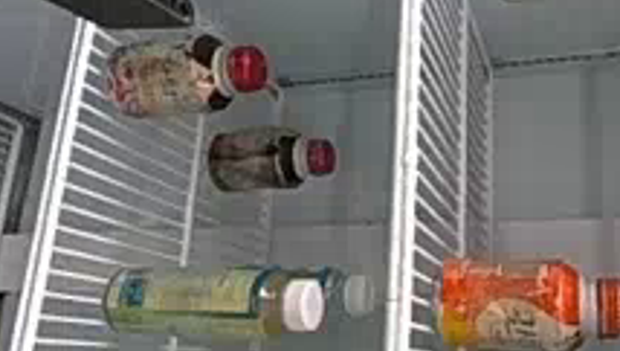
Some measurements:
The spot at pixel [39, 224] lies at roughly 49.6 centimeters from the camera.
The direct distance between the spot at pixel [317, 123] and the spot at pixel [352, 184] works out to 9.8 centimeters.
A string stretched from the spot at pixel [207, 56] to the spot at pixel [586, 250] would measure 44.1 centimeters.
A string stretched from the spot at pixel [59, 166] to the spot at pixel [436, 137] would measure 28.9 centimeters.
The difference in camera distance, the spot at pixel [352, 184] minus the spot at pixel [207, 56], is 26.7 centimeters.
